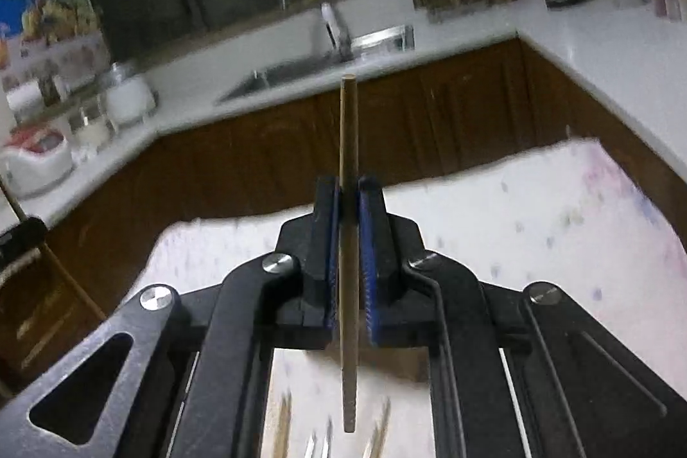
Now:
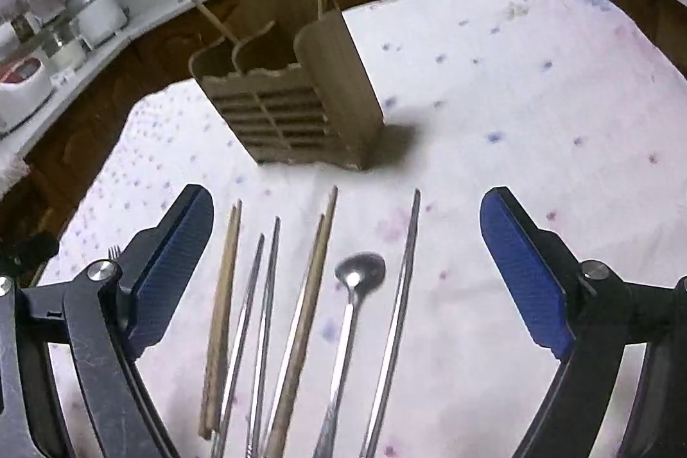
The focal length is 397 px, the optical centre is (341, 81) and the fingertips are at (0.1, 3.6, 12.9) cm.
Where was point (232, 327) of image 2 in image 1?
out of view
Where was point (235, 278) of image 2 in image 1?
out of view
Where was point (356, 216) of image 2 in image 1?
[409, 435]
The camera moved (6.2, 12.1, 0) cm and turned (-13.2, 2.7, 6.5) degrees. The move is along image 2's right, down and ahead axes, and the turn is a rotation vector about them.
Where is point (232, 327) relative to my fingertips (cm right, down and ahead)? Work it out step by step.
In image 1: out of view, so can't triangulate
Depth by eye ≈ 24.3 cm
Right of the camera ≈ -8.0 cm
Down from the camera ≈ 18.1 cm
Offset = (right, down, depth) − fingertips = (-8.0, 18.1, 24.3) − (0.1, 3.6, 12.9) = (-8.1, 14.5, 11.4) cm
Is that point where the fingertips would close? no
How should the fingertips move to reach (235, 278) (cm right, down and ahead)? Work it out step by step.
In image 1: out of view, so can't triangulate
Depth by eye ≈ 28.4 cm
Right of the camera ≈ -8.6 cm
Down from the camera ≈ 15.9 cm
Offset = (right, down, depth) − fingertips = (-8.6, 15.9, 28.4) − (0.1, 3.6, 12.9) = (-8.7, 12.3, 15.5) cm
Is that point where the fingertips would close? no
